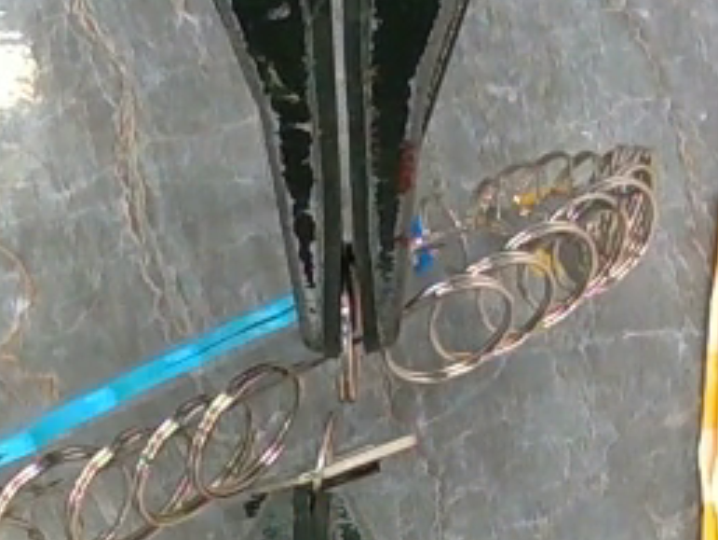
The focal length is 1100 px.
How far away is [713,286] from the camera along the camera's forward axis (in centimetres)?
37.0

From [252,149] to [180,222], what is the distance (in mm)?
31

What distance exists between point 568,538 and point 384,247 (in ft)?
0.783

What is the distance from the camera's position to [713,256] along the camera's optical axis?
0.374m

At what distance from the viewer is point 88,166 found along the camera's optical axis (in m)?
0.319

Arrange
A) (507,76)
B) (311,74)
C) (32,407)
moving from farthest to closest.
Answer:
(507,76), (32,407), (311,74)

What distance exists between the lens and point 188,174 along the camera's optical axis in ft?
1.073

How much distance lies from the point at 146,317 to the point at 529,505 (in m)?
0.135

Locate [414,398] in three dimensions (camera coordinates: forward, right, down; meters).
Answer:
(0.340, 0.017, 0.040)

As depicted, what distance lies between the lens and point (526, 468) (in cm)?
34.9

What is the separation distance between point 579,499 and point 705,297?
0.081 metres

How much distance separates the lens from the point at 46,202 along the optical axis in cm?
31.5

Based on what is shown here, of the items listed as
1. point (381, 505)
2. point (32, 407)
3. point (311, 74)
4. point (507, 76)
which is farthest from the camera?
point (507, 76)

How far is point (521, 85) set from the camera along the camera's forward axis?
36.0 cm

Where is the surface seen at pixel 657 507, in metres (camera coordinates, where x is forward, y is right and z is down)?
(0.361, 0.099, 0.079)

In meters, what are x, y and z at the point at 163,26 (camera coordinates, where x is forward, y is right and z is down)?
(0.329, -0.058, -0.071)

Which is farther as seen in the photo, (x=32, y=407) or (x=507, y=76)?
(x=507, y=76)

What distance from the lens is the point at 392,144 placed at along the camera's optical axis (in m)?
0.131

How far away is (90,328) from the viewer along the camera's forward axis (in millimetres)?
315

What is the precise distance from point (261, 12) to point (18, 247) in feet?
0.691

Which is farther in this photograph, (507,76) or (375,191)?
(507,76)
